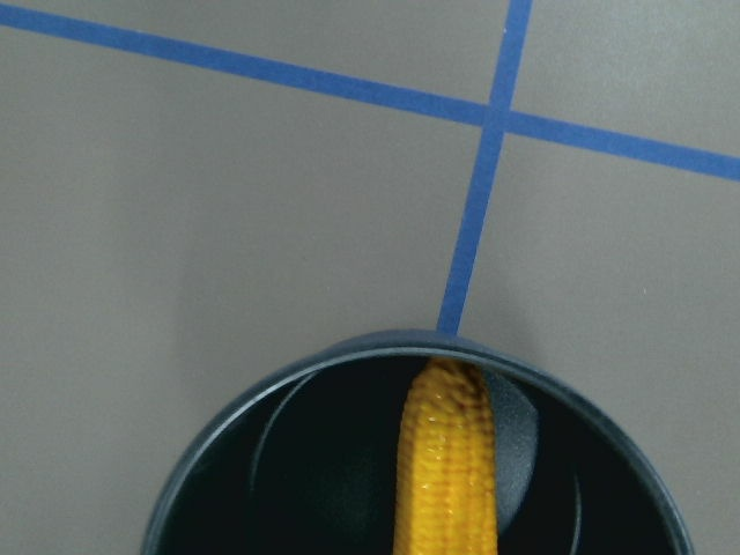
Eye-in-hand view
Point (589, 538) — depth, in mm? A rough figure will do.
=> ~223 mm
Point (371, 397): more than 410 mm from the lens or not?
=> no
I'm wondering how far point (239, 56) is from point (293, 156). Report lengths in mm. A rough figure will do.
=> ~53 mm
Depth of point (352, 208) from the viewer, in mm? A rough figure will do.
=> ~246 mm
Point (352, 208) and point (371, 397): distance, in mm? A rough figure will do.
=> ~86 mm
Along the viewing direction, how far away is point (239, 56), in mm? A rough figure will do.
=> ~248 mm
